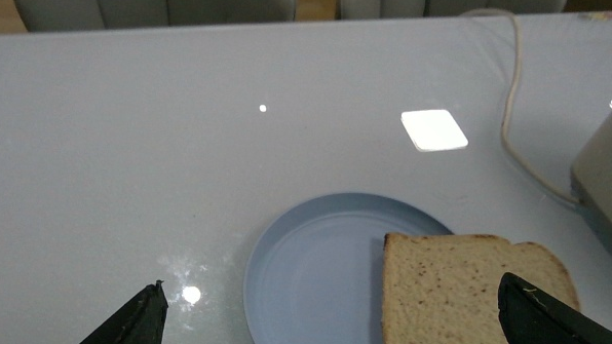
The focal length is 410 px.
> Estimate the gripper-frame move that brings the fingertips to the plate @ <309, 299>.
right: 12 millimeters; down: 175 millimeters; forward: 169 millimeters
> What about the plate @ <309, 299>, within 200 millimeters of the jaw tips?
no
